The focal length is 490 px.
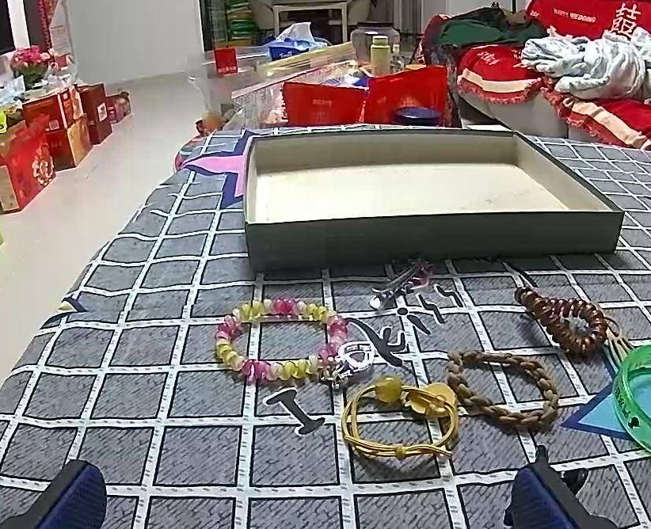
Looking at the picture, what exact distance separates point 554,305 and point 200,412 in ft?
0.697

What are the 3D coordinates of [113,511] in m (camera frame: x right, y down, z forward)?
(-0.089, 0.102, 0.172)

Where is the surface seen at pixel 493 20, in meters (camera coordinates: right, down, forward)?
(1.084, -1.611, 2.780)

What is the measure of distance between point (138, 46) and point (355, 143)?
15.452 feet

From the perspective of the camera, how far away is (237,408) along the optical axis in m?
0.224

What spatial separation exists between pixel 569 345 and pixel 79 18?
5186 mm

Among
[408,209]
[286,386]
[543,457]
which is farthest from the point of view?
[408,209]

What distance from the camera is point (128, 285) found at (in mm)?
321

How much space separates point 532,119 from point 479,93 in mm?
556

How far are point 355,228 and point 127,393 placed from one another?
0.173m

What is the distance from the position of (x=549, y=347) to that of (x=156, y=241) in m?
0.297

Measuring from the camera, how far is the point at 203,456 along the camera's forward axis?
0.653ft

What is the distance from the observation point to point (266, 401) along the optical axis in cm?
22.7

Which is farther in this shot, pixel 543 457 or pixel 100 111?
pixel 100 111

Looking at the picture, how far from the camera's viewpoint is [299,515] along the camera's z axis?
0.174 m

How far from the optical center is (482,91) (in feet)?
7.526

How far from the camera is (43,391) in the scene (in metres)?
0.232

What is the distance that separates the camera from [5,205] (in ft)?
6.251

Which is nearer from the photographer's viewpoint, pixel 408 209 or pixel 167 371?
pixel 167 371

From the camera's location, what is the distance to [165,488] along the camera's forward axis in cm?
18.4

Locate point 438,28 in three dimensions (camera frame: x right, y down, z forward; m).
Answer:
(0.712, -1.503, 2.787)

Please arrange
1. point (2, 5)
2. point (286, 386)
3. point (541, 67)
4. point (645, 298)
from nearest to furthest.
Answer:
point (286, 386), point (645, 298), point (541, 67), point (2, 5)

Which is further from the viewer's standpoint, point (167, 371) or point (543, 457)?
point (167, 371)
